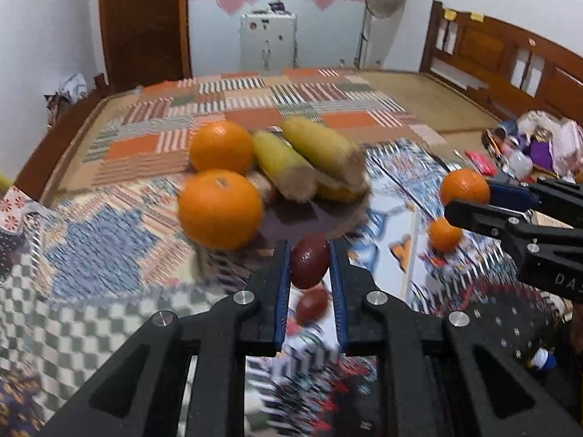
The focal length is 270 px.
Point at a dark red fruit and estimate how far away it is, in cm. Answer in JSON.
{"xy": [310, 260], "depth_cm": 11.3}
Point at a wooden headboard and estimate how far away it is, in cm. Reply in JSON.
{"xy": [520, 72], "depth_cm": 96.3}
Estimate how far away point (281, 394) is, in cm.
12.7
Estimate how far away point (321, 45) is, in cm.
205.0
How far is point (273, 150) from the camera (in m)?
0.254
